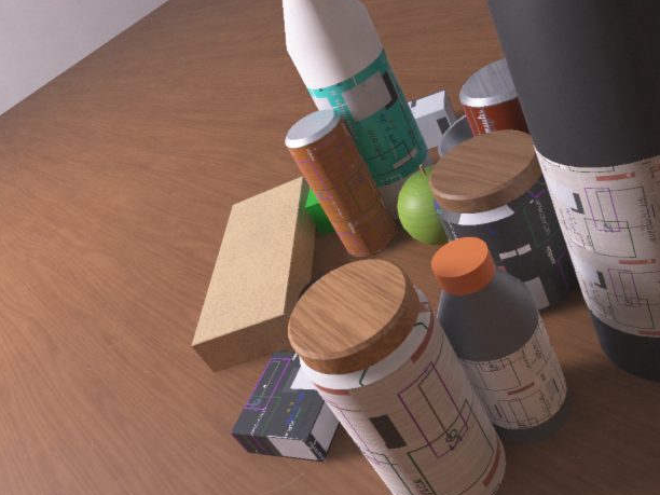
what is distance of the jar seen at (x=506, y=210) to the camera

Close to 15.4 inches.

what is distance of the can seen at (x=342, y=182) to the camera

Close to 21.2 inches.

what is distance of the box seen at (x=286, y=414) to the camera

Close to 17.4 inches.

what is distance of pixel (x=589, y=118) to the camera

Close to 10.6 inches.

what is distance of pixel (x=321, y=101) to the camera

Close to 21.9 inches.

